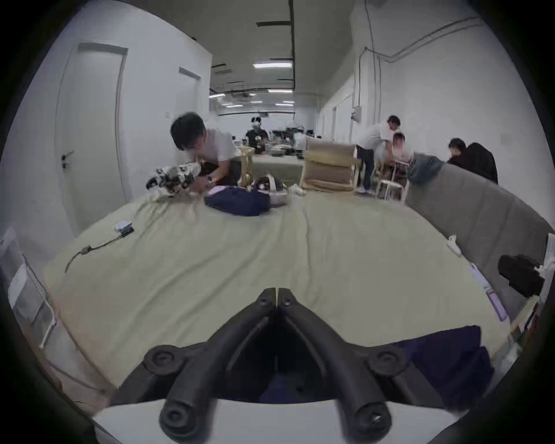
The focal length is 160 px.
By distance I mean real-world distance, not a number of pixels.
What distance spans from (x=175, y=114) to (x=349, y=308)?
3195mm

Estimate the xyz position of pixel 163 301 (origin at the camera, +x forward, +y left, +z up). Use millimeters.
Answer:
(286, 259, -179)

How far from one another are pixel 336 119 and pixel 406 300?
639.7cm

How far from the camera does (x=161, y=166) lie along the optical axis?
201.3cm

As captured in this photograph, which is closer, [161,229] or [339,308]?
[339,308]

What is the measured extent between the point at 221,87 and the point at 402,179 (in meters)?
8.944

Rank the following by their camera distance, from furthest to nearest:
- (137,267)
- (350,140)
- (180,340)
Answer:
(350,140), (137,267), (180,340)

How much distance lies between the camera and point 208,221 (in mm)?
622

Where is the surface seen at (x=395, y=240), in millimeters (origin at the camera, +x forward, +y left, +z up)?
(547, -468, -70)

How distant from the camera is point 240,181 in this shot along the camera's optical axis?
1.263 m

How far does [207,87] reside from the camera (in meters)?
2.605

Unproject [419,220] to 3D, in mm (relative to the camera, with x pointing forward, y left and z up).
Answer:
(736, -840, 14)

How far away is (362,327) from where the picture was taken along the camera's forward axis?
261mm

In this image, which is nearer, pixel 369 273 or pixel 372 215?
pixel 369 273

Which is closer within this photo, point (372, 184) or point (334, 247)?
point (334, 247)

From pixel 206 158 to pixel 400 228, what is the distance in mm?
1321

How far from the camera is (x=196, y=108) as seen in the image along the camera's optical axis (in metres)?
2.611

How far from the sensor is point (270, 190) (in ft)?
2.495

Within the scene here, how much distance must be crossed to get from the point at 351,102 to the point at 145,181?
4983mm

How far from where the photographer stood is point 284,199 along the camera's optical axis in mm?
790

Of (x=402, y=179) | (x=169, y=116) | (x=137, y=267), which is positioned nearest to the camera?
(x=137, y=267)

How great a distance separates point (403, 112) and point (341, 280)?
3759 mm

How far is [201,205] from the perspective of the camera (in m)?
0.772
